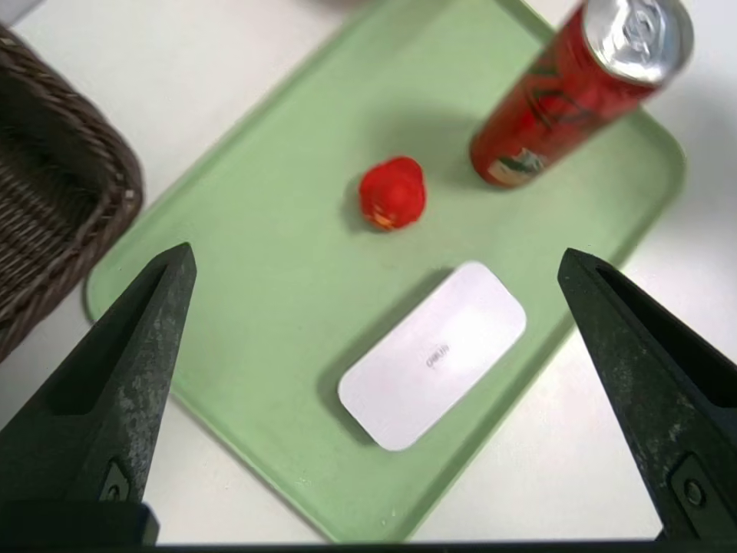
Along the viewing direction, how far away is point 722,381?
about 8.5 centimeters
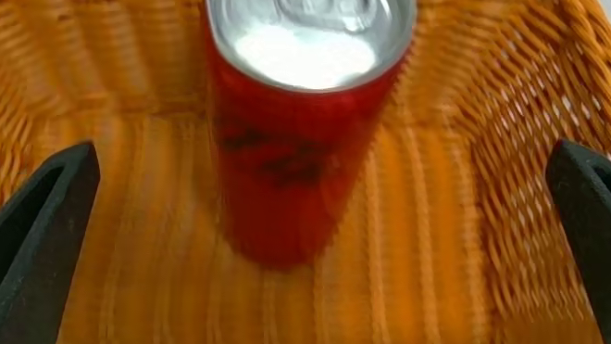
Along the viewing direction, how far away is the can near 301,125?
about 17.9 centimeters
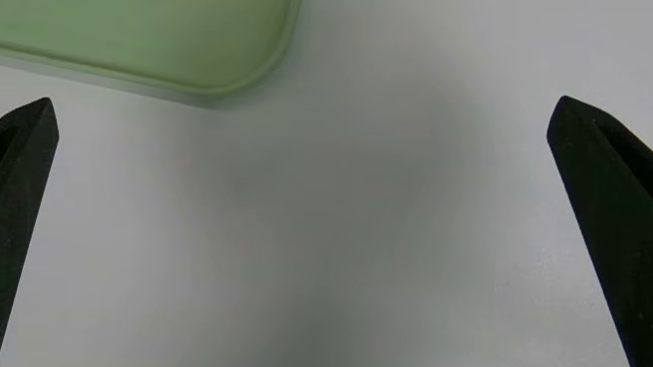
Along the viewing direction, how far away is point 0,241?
about 9.1 centimeters
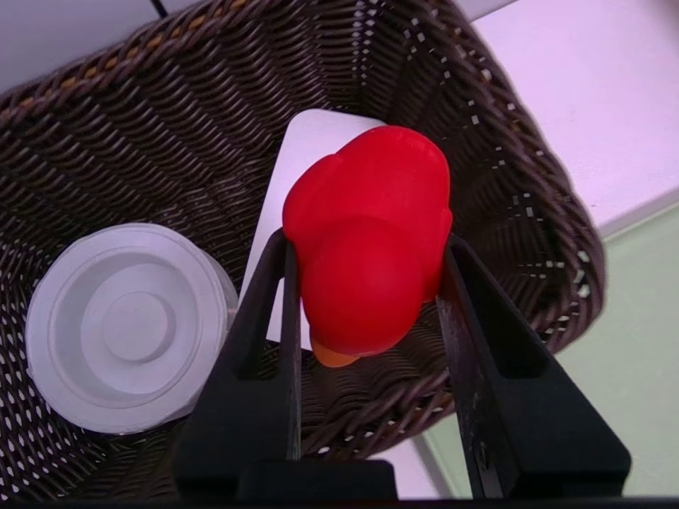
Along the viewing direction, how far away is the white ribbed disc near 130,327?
about 24.1 centimeters
